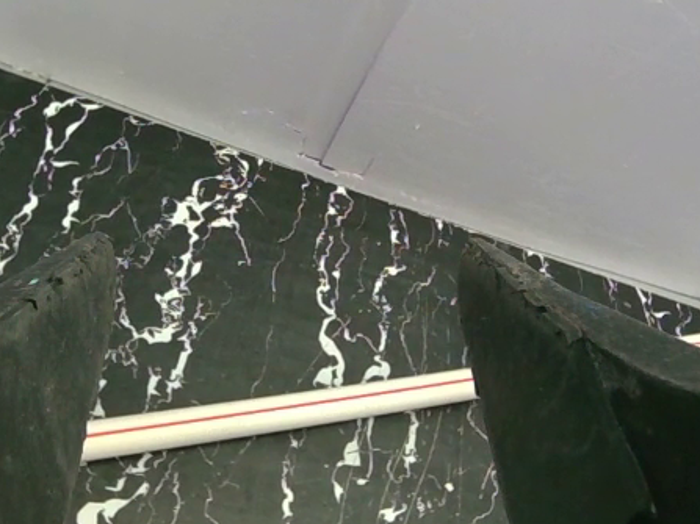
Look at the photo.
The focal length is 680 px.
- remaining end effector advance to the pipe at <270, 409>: 97 mm
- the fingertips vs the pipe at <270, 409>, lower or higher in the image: higher
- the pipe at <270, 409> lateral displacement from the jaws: 15 mm left
